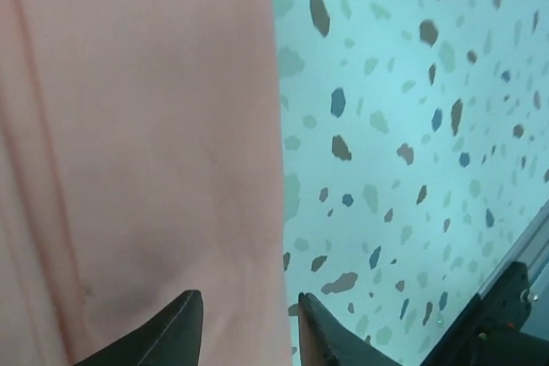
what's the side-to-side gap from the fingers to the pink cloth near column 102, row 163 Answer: 5.8 centimetres left.
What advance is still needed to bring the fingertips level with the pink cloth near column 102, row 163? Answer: 4.7 centimetres.
